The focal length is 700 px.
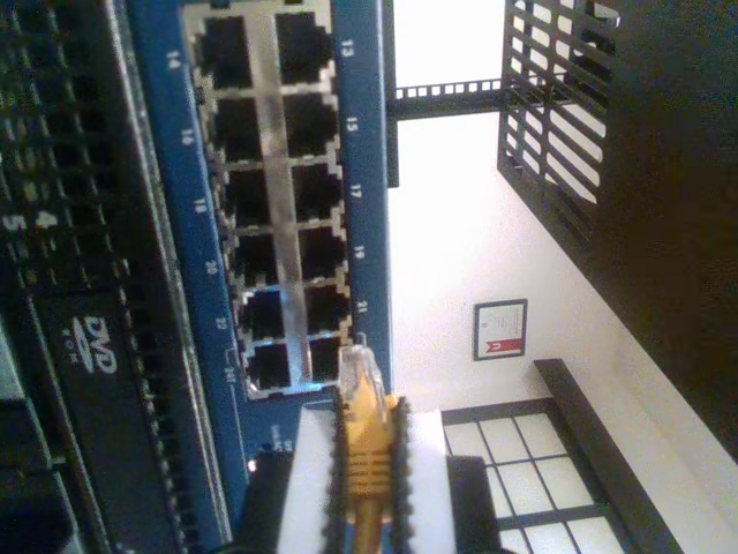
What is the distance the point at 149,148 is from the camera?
0.130 meters

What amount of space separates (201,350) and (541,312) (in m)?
5.922

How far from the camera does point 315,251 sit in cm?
15.6

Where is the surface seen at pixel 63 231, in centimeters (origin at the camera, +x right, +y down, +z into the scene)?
(-5.7, -0.8, 12.9)

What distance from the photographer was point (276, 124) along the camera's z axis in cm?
13.7

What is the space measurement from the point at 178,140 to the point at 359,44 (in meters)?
0.039

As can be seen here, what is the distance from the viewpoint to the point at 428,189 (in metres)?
4.820

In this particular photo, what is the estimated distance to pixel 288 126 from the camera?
5.52 inches

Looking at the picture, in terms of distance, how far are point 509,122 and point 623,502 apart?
4.323m

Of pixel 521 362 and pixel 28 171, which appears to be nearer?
pixel 28 171

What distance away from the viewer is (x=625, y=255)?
393 mm

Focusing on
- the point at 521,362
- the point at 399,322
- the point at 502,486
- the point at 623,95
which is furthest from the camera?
the point at 521,362

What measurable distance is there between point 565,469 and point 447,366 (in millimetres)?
1421

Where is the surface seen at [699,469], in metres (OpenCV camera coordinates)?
(2.004, 1.213, 4.413)

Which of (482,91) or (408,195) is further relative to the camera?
(408,195)

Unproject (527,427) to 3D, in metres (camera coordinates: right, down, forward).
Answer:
(1.121, 1.147, 5.281)

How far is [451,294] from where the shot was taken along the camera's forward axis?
5486 mm

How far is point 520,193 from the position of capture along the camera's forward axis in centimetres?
58.5

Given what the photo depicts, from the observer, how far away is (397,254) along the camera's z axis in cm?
508.3

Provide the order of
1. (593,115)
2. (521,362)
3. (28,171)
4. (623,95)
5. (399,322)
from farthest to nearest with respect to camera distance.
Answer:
(521,362) → (399,322) → (593,115) → (623,95) → (28,171)

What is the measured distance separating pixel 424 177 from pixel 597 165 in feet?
14.419

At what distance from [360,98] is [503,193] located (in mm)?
4957

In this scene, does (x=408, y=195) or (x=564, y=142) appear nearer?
(x=564, y=142)
